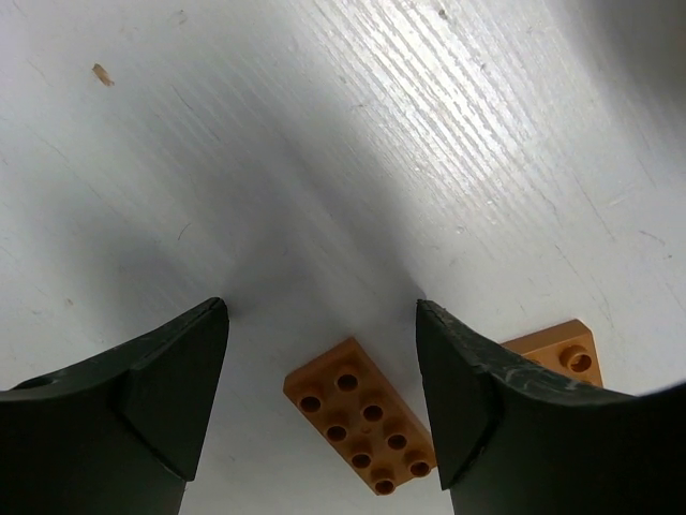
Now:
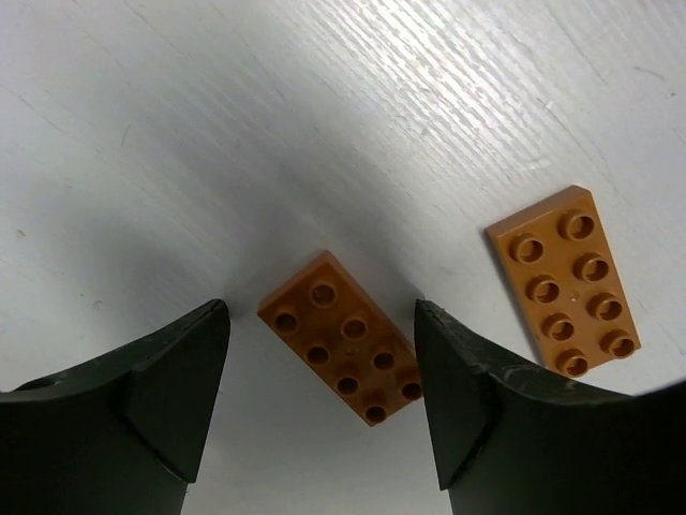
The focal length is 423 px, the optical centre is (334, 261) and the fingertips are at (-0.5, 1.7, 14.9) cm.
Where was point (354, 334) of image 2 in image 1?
[371, 416]
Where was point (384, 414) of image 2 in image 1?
[392, 487]
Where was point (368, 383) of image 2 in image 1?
[379, 458]
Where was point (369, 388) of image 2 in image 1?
[380, 462]
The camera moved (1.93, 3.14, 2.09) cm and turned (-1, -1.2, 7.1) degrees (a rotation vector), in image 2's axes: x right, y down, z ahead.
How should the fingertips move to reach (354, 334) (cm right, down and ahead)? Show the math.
In image 1: (371, 416)
Lens distortion: small
Without the rotation = (371, 416) rotated by (1, 1.2, -7.1) degrees = (398, 402)
Shift in y = 402 − 334 = 68 px
Pixels from centre = 402 − 261 = 141 px
Depth = (focal length × move down − pixels from centre × move ahead) ÷ shift = (423 × 3.14 − 141 × 2.09) ÷ 68 = (1328.22 − 294.69) ÷ 68 = 1033.53 ÷ 68 = 15.2 cm
Right of the camera = (x − centre x) × depth ÷ focal length = (354 − 334) × 15.2 ÷ 423 = 0.7 cm
Down from the camera = (y − centre y) × depth ÷ focal length = (334 − 261) × 15.2 ÷ 423 = 2.6 cm
Offset = (right, down, depth) − fingertips = (0.7, 2.6, 15.2) − (-0.5, 1.7, 14.9) = (1.2, 0.9, 0.3) cm
Between the fingers? yes
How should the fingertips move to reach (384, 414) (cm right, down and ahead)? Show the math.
In image 1: (392, 487)
Lens distortion: small
Without the rotation = (392, 487) rotated by (1, 1.2, -7.1) degrees = (427, 469)
Shift in y = 469 − 414 = 55 px
Pixels from centre = 469 − 261 = 208 px
Depth = (focal length × move down − pixels from centre × move ahead) ÷ shift = (423 × 3.14 − 208 × 2.09) ÷ 55 = (1328.22 − 434.72) ÷ 55 = 893.5 ÷ 55 = 16.2 cm
Right of the camera = (x − centre x) × depth ÷ focal length = (384 − 334) × 16.2 ÷ 423 = 1.9 cm
Down from the camera = (y − centre y) × depth ÷ focal length = (414 − 261) × 16.2 ÷ 423 = 5.9 cm
Offset = (right, down, depth) − fingertips = (1.9, 5.9, 16.2) − (-0.5, 1.7, 14.9) = (2.4, 4.2, 1.3) cm
Between the fingers? no
